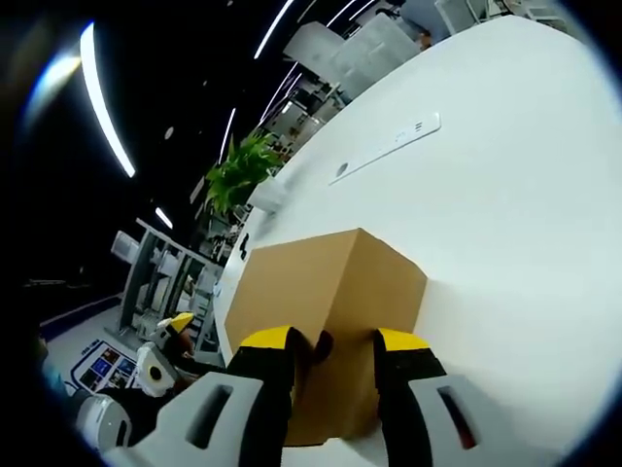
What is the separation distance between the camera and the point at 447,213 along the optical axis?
0.18m

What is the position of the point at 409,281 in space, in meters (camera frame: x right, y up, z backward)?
(0.063, -0.033, -0.143)

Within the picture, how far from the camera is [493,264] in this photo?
118 mm

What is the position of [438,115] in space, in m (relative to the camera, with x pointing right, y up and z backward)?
(0.180, 0.194, -0.247)

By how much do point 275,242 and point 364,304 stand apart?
0.53m

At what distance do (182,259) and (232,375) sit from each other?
2.77 metres

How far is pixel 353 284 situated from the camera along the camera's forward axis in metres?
0.12

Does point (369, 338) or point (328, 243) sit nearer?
point (369, 338)

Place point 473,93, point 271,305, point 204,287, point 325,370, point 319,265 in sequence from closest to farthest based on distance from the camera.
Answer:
point 325,370 → point 319,265 → point 271,305 → point 473,93 → point 204,287

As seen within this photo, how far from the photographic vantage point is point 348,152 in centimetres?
48.1

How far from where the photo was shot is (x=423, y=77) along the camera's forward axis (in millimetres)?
345

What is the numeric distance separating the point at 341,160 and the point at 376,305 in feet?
1.45

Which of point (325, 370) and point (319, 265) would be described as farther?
point (319, 265)

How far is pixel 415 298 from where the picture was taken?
148mm

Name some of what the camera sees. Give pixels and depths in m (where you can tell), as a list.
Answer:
- green plant (238, 170): 0.697 m
- white table (505, 195)
- long flush cover plate (389, 146): 0.331 m

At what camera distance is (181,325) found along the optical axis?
233mm

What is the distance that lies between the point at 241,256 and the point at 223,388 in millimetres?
1032

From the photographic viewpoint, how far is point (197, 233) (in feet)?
14.51
